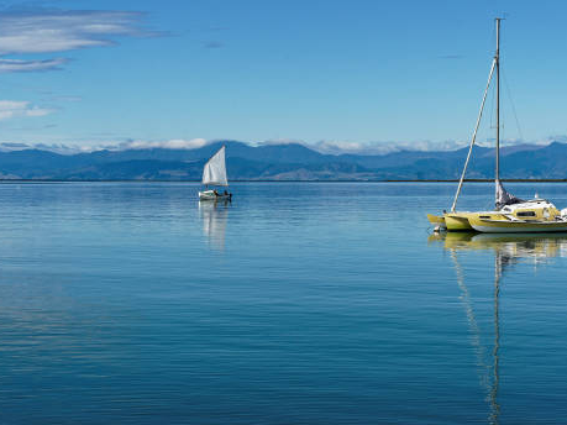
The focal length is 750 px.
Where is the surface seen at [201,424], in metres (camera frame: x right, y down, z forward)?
(-1.85, 4.82, 17.11)

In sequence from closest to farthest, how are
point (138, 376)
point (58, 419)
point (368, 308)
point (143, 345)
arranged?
1. point (58, 419)
2. point (138, 376)
3. point (143, 345)
4. point (368, 308)

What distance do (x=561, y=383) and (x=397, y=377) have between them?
437cm

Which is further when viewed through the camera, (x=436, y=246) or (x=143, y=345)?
(x=436, y=246)

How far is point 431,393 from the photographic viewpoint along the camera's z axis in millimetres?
19059

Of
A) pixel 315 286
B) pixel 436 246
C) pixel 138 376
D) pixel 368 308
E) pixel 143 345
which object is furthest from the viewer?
pixel 436 246

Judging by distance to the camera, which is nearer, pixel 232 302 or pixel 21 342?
pixel 21 342

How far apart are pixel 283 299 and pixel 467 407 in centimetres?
1642

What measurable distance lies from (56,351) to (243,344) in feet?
19.3

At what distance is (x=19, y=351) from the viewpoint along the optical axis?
23824mm

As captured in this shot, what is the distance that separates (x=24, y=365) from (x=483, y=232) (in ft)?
195

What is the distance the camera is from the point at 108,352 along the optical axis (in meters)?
23.6

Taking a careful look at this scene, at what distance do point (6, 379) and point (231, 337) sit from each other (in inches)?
300

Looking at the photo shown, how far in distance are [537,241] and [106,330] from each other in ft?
166

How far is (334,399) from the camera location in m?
18.7

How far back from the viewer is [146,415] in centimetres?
1765

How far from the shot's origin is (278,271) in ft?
147

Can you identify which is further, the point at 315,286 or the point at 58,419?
the point at 315,286

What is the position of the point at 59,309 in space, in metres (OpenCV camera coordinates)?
(-9.32, 4.05, 31.62)

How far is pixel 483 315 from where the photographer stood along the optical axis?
29831 mm

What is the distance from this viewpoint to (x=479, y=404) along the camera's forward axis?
60.1 feet

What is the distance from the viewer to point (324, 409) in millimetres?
17960

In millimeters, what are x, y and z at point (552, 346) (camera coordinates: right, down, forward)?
(8767, 4366, 24081)
